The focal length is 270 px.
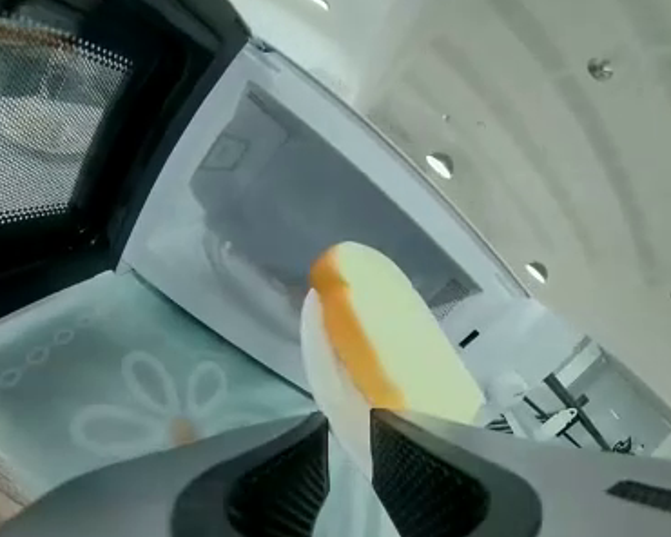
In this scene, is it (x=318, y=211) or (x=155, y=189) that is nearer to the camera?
(x=155, y=189)

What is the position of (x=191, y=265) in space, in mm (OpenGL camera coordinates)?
(-149, 4, -266)

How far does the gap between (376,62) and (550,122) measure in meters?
2.284

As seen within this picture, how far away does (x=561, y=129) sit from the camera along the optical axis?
8.621 ft

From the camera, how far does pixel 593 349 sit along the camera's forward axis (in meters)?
4.182

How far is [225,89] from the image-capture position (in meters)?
0.185

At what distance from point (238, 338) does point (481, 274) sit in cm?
24.6

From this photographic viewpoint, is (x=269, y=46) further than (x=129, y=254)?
No

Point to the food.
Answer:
[396,341]

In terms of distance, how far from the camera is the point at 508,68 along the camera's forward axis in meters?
2.546

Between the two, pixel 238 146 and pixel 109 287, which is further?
pixel 238 146

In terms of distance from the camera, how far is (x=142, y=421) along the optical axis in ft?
0.514

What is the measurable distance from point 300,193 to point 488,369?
14.77 inches

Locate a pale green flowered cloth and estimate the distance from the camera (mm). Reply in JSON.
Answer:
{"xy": [102, 387], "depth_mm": 153}

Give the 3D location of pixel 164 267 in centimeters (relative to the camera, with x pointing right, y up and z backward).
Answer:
(-16.4, 0.2, -23.9)

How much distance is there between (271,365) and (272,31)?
205.49 inches

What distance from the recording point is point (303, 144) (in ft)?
1.387

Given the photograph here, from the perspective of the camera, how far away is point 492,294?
240 millimetres

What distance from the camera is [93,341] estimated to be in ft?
0.565
